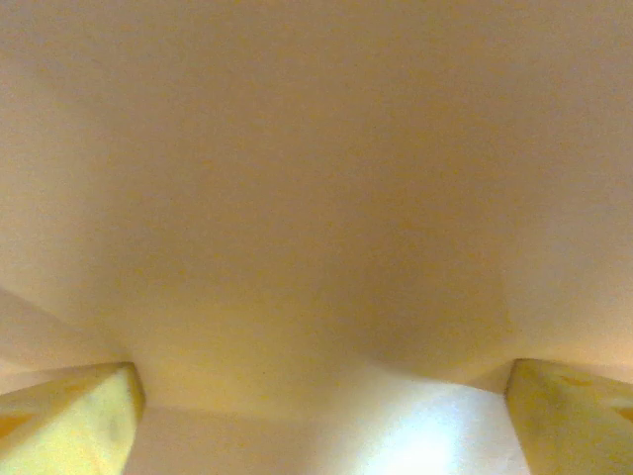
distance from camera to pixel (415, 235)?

about 7.6 cm

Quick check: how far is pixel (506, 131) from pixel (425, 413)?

about 7.0 cm

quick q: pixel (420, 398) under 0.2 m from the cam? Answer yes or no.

yes

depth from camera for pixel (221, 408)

about 9.8 cm

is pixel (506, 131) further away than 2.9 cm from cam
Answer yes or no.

yes

